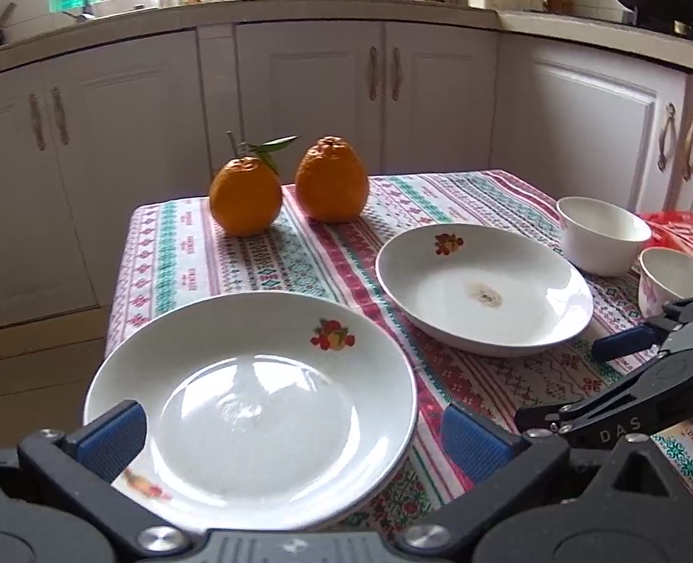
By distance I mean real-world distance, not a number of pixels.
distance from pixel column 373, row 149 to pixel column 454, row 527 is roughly 121 cm
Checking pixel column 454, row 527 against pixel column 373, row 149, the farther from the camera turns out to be pixel column 373, row 149.
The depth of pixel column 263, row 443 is 24 cm.
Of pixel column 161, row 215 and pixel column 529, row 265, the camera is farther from pixel column 161, row 215.
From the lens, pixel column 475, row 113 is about 126 cm away.
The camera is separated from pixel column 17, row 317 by 103 cm.
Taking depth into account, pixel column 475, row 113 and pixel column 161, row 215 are 105 cm apart.
